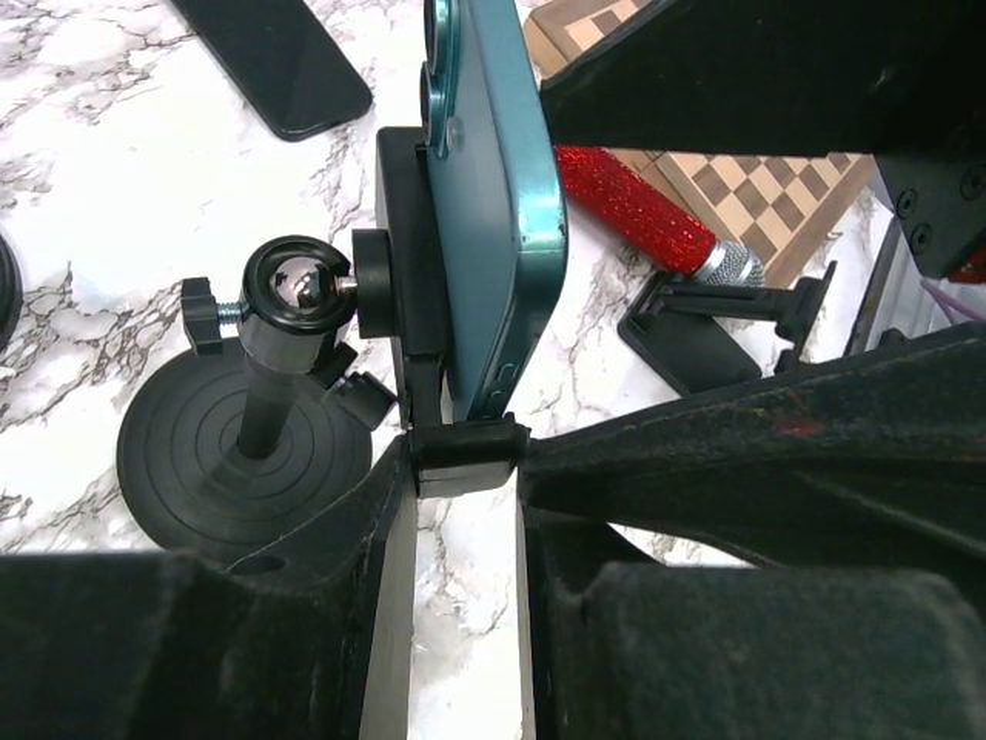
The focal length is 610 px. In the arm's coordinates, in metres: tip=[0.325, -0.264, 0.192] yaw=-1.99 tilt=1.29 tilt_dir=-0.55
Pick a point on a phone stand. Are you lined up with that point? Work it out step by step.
Phone stand: pixel (244, 435)
Going straight down, the gripper lands at: (471, 453)
Offset right in the picture: about -0.050 m
Offset up in the picture: about 0.034 m
Picture right, in the arm's axes = (cos(yaw), sin(yaw)) = (cos(-1.99), sin(-1.99)) = (-0.407, -0.913)
Picture up, in the arm's axes = (-sin(yaw), cos(yaw)) = (0.913, -0.407)
Move = offset right * picture right + offset up * picture up = -0.050 * (-0.407, -0.913) + 0.034 * (0.913, -0.407) = (0.051, 0.032) m
New position = tip + move = (0.325, -0.264) + (0.051, 0.032) = (0.376, -0.232) m
Length of the move = sqrt(0.051^2 + 0.032^2) = 0.060 m
Lined up (within 0.02 m)? 0.060 >= 0.02, so no
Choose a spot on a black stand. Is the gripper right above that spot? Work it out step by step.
Black stand: pixel (11, 293)
Going straight down, the gripper lands at: (471, 453)
Offset right in the picture: about -0.153 m
Offset up in the picture: about 0.094 m
Picture right, in the arm's axes = (cos(yaw), sin(yaw)) = (cos(-1.99), sin(-1.99)) = (-0.407, -0.913)
Picture up, in the arm's axes = (-sin(yaw), cos(yaw)) = (0.913, -0.407)
Move = offset right * picture right + offset up * picture up = -0.153 * (-0.407, -0.913) + 0.094 * (0.913, -0.407) = (0.148, 0.101) m
New position = tip + move = (0.325, -0.264) + (0.148, 0.101) = (0.473, -0.163) m
Length of the move = sqrt(0.148^2 + 0.101^2) = 0.179 m
Lined up (within 0.02 m)? 0.179 >= 0.02, so no
